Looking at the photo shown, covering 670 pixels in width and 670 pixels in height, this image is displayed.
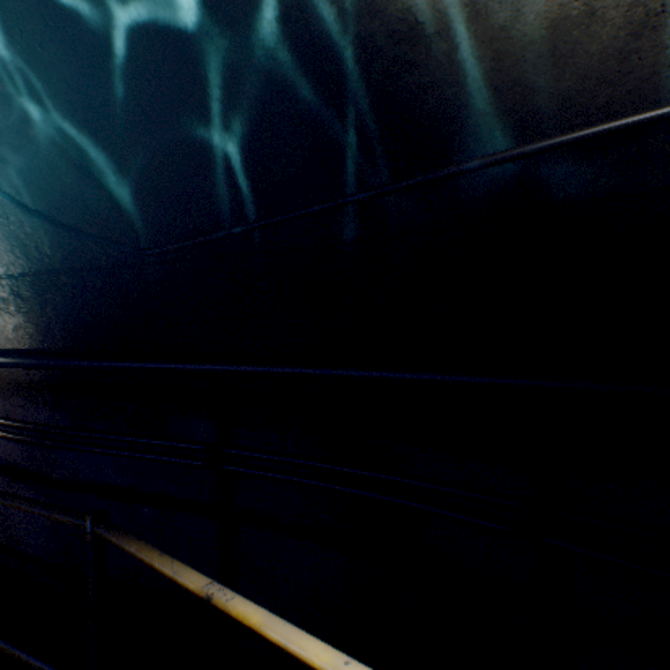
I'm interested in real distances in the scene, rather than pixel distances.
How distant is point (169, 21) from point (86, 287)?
1.73m

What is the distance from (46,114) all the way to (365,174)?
196 cm

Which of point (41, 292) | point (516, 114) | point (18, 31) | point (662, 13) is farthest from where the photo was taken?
point (41, 292)

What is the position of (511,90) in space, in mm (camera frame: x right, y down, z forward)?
(598, -847, 1869)

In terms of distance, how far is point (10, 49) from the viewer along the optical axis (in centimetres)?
265

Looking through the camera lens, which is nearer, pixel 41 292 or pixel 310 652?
pixel 310 652

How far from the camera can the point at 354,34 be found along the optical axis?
6.80ft

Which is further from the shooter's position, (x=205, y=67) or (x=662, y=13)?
(x=205, y=67)

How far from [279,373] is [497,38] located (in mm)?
1689

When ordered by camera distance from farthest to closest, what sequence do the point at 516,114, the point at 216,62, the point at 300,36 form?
1. the point at 216,62
2. the point at 300,36
3. the point at 516,114

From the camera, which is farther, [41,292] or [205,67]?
[41,292]

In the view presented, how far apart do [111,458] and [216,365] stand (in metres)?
1.16

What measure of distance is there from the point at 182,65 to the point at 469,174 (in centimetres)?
146

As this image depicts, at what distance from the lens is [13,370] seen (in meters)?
3.71

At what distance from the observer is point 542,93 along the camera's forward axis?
1819 millimetres

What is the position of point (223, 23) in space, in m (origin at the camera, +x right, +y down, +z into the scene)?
(-0.50, -1.37, 2.25)

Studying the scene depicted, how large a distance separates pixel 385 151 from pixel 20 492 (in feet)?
11.7

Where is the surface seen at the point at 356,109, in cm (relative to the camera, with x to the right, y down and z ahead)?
(8, -96, 225)

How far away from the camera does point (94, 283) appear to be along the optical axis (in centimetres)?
327

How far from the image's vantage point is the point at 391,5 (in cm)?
194

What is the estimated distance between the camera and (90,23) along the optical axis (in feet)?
7.98

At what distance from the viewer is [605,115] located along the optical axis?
174cm

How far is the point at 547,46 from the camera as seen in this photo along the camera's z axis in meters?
1.75
